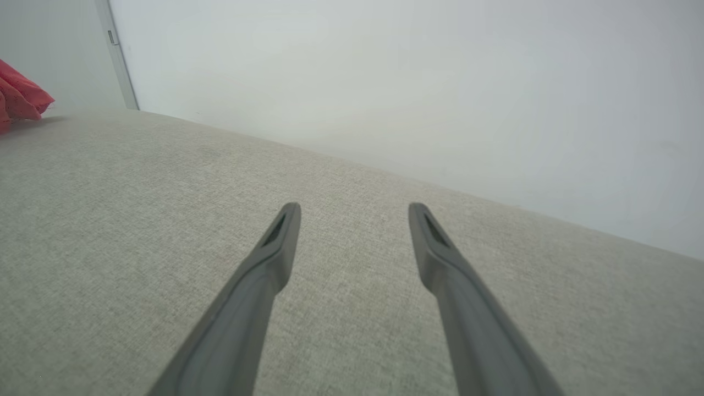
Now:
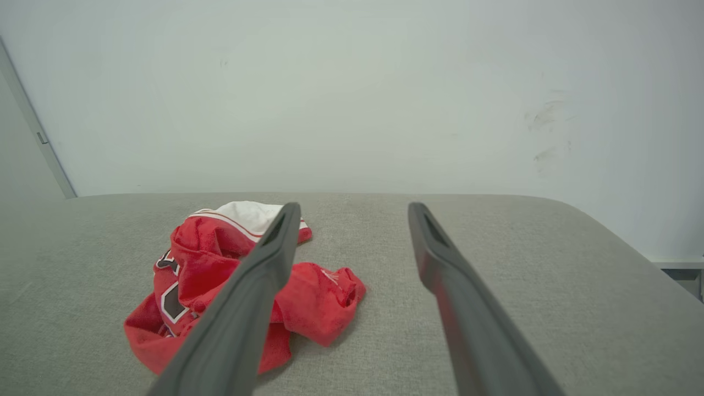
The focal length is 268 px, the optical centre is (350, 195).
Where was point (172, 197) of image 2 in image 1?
[214, 133]
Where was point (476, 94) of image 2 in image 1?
out of view
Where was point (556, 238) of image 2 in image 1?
out of view
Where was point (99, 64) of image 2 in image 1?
out of view
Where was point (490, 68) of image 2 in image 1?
out of view
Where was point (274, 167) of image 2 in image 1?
[356, 126]
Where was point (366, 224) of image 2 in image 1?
[530, 288]
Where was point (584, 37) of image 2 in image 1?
out of view
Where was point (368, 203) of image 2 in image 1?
[518, 230]
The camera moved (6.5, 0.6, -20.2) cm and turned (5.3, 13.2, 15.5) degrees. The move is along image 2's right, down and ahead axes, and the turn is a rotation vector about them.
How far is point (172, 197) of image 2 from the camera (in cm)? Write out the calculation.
In image 1: (214, 133)
Lens distortion: small
With the camera's turn undone = (214, 133) rotated by (-5.3, -13.2, -15.5) degrees = (116, 204)
Shift in x = 116 - 172 = -56 px
Pixels from centre = 116 - 350 = -234 px
Depth = (focal length * move right - pixels from centre * move ahead) / shift = (268 * 6.5 - (-234) * (-20.2)) / (-56) = (1742 - 4726.8) / (-56) = -2984.8 / (-56) = 53.3 cm
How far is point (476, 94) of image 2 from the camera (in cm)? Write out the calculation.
In image 1: out of view, so can't triangulate
Depth by eye ~ 58.8 cm
